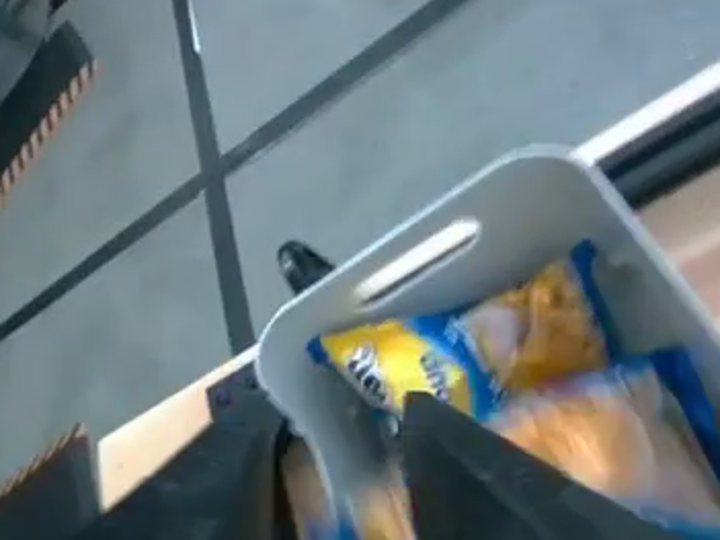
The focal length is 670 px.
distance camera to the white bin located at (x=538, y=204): 23 centimeters.
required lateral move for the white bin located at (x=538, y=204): Right.
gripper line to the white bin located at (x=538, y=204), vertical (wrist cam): Up by 1 centimeter.
